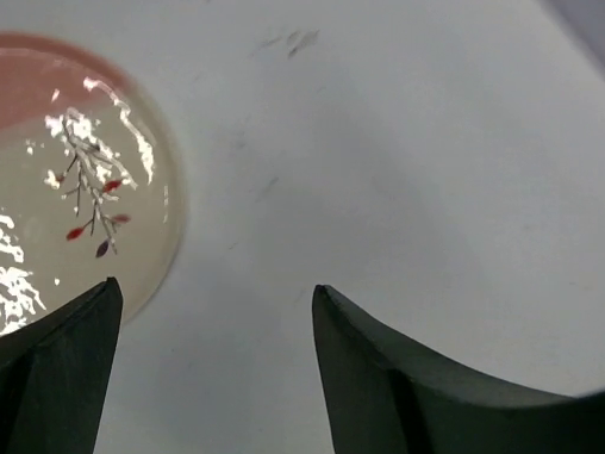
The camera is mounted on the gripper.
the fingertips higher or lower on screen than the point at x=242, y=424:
Higher.
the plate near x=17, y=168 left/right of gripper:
Left.
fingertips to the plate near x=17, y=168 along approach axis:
14 cm.
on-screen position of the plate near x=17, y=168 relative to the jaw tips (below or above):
Above.
